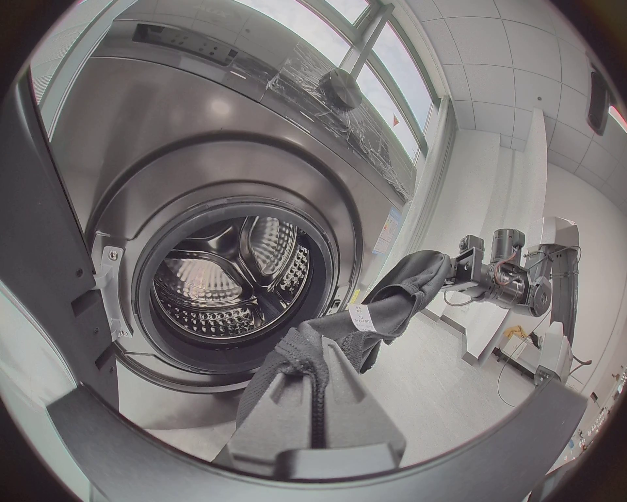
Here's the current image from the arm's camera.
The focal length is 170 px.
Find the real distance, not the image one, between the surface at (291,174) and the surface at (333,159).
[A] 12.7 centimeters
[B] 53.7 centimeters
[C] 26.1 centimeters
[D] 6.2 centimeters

D

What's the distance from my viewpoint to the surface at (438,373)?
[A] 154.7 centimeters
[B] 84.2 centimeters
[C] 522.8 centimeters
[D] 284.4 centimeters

B

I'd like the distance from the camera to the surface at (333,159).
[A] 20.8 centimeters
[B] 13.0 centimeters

A

